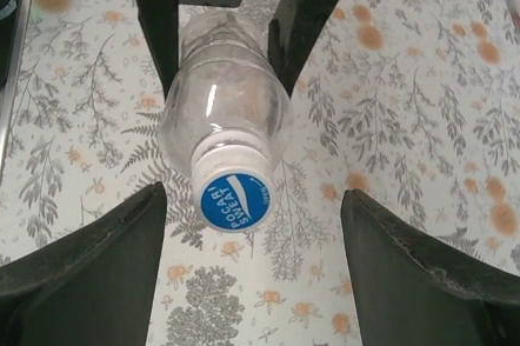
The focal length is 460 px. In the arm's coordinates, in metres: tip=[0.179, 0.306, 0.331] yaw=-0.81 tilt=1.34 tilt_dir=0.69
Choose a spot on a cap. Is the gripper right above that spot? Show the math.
Cap: pixel (235, 204)
Spot straight below the gripper: (239, 213)
Offset right in the picture ≈ -0.001 m
Offset up in the picture ≈ 0.003 m
Picture right, in the arm's axes = (cos(yaw), sin(yaw)) = (cos(-0.81), sin(-0.81)) = (0.689, -0.724)
Picture up, in the arm's axes = (-sin(yaw), cos(yaw)) = (0.724, 0.689)
Move = offset right × picture right + offset up × picture up = -0.001 × (0.689, -0.724) + 0.003 × (0.724, 0.689) = (0.001, 0.003) m
Goal = tip + move = (0.179, 0.306) + (0.001, 0.003) = (0.180, 0.309) m
Distance to move = √(0.001² + 0.003²) = 0.003 m
Lined up (within 0.02 m)? 0.003 < 0.02, so yes
